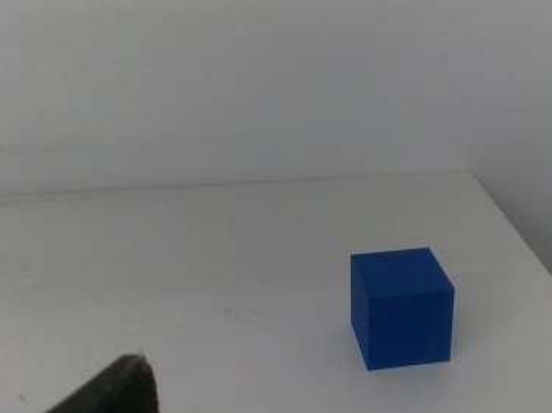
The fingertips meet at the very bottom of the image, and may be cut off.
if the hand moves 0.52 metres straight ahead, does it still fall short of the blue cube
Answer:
no
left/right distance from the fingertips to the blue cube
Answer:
0.033 metres to the right
